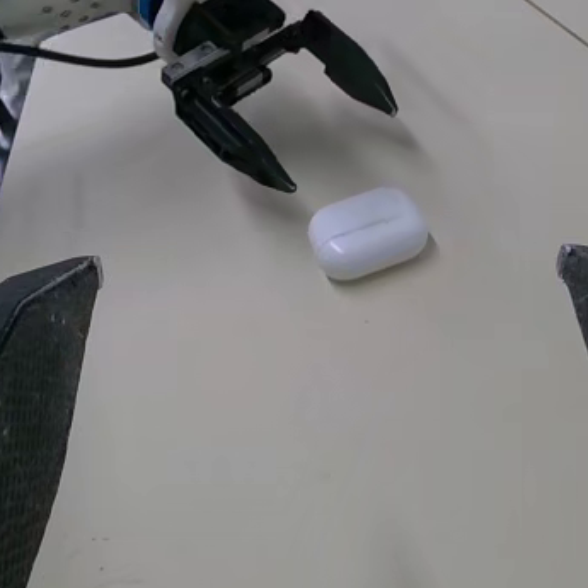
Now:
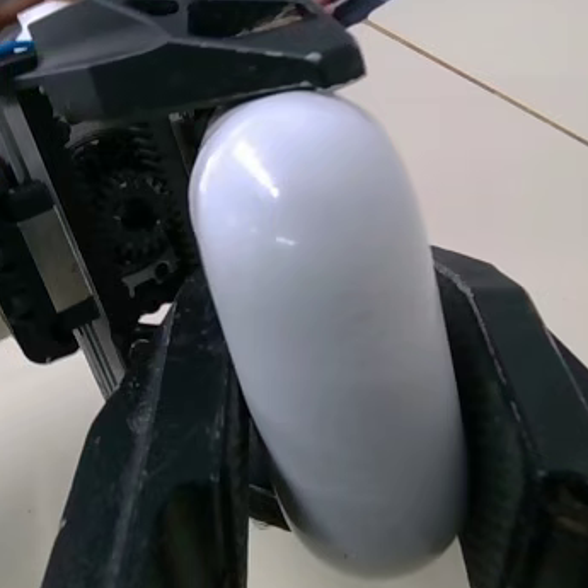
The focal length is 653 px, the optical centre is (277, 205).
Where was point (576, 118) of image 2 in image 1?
[576, 22]
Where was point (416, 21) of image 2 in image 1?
out of view
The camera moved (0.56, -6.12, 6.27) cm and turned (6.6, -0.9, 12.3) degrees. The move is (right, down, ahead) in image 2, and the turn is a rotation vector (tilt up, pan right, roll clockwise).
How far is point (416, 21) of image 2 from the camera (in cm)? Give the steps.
In image 1: out of view, so can't triangulate
Estimated depth ≈ 57.0 cm
